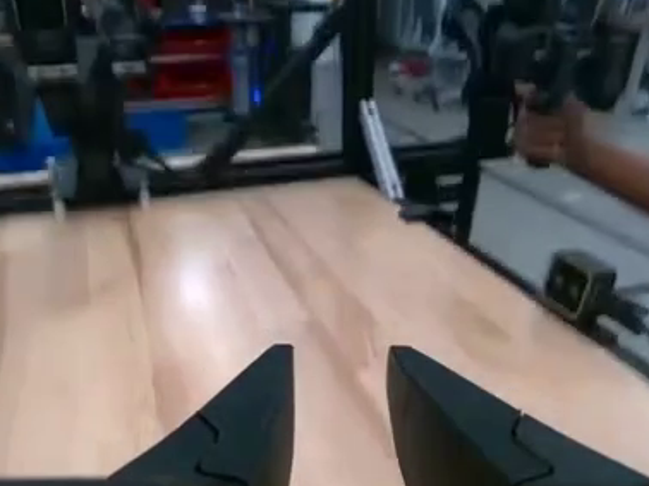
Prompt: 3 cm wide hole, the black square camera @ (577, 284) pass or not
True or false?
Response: false

